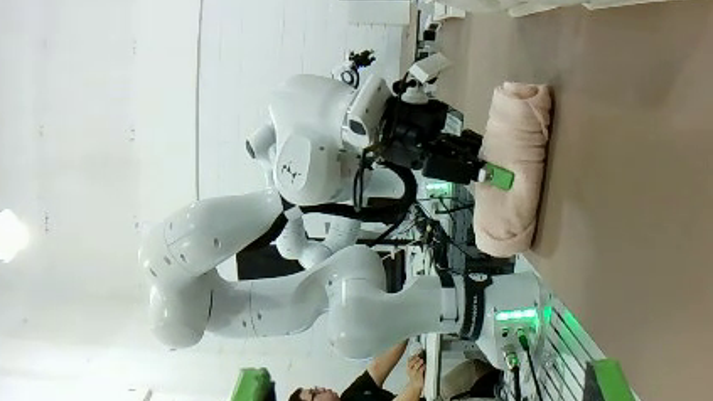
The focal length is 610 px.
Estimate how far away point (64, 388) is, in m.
3.615
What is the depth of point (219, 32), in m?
4.566
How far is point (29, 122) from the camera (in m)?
4.187
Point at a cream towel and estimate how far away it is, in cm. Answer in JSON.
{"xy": [514, 165], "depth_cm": 73.8}
